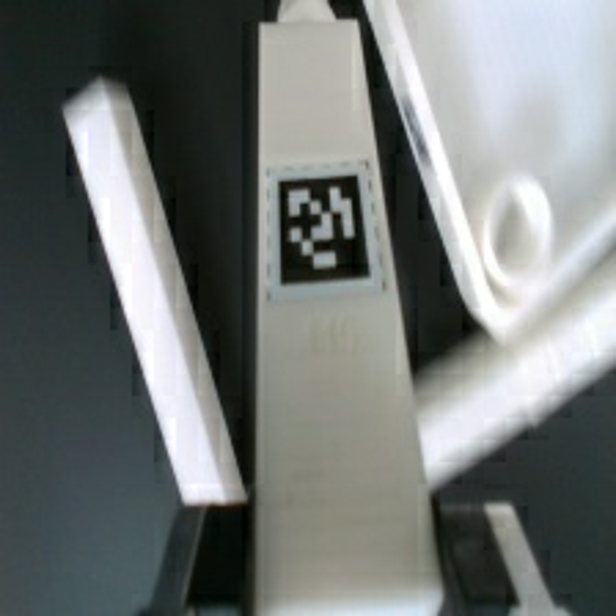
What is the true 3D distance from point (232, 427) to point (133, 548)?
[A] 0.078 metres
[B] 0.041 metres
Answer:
A
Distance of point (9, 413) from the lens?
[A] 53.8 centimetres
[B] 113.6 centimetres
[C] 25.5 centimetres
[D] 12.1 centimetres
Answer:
C
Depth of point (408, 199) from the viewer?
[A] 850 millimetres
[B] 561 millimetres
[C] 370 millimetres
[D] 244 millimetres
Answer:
D
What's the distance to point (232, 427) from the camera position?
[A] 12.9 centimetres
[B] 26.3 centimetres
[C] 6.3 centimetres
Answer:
B
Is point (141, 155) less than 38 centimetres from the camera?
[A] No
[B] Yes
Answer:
B
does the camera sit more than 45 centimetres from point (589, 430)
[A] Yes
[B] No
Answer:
B
